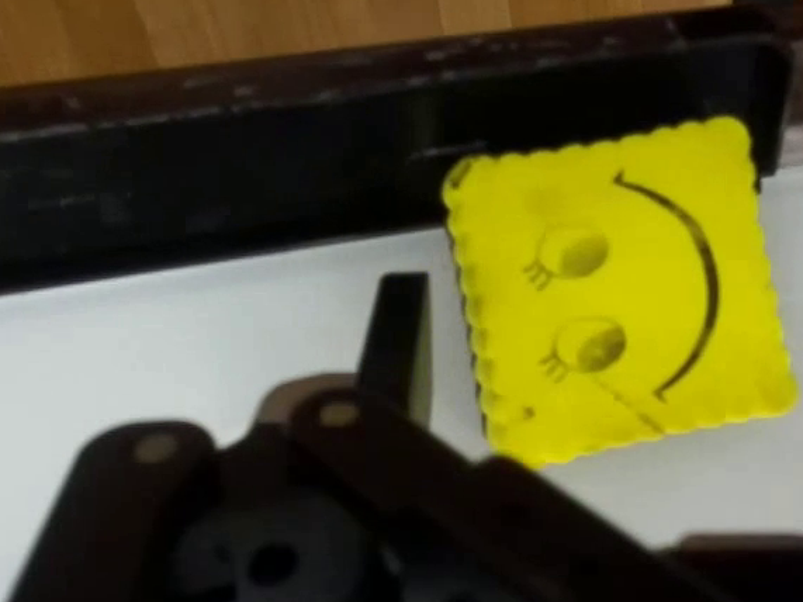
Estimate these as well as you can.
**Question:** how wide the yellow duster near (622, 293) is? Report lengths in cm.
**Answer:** Close to 5.1 centimetres.

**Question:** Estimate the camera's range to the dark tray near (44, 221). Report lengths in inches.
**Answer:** 6.9 inches or so.

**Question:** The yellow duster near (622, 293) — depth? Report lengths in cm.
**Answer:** It's 16.8 centimetres away.

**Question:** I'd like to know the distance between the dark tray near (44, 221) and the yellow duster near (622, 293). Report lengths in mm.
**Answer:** Roughly 98 millimetres.

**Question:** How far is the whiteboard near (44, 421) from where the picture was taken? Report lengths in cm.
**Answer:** Its depth is about 17.9 centimetres.

